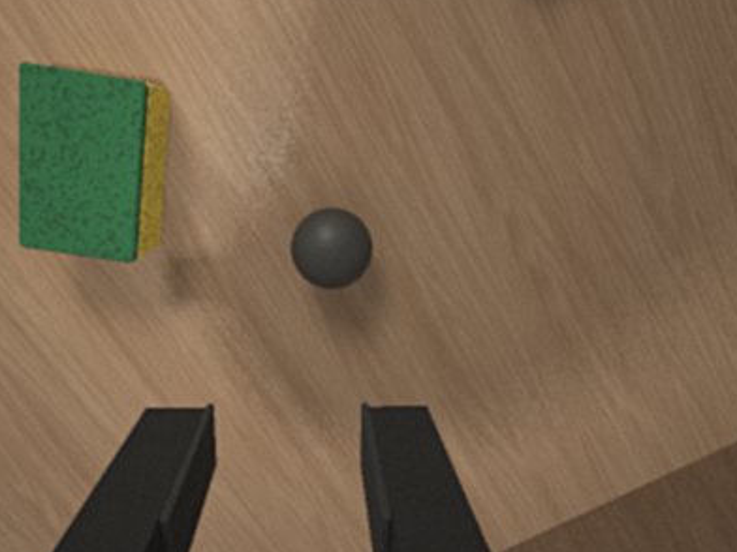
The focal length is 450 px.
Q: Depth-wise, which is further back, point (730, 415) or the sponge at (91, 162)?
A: Point (730, 415).
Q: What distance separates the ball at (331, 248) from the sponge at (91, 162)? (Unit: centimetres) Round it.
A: 12 centimetres.
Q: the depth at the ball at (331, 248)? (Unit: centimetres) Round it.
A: 22 centimetres.
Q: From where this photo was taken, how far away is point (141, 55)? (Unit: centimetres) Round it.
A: 22 centimetres.
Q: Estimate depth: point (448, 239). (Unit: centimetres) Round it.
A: 27 centimetres.
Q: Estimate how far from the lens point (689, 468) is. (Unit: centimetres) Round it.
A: 134 centimetres.
